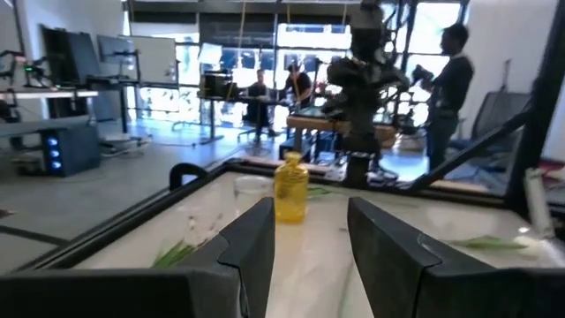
Please give distance of pixel (268, 96) from pixel (326, 236).
1: 0.93 meters 2: 6.50 meters 3: 1.78 meters 4: 3.40 meters
Answer: 4
What distance is pixel (268, 96) from the camera at?
1: 3.74 meters 2: 1.88 meters
Answer: 1
Find the depth of pixel (95, 47).
1: 6.65 meters 2: 3.27 meters
Answer: 2
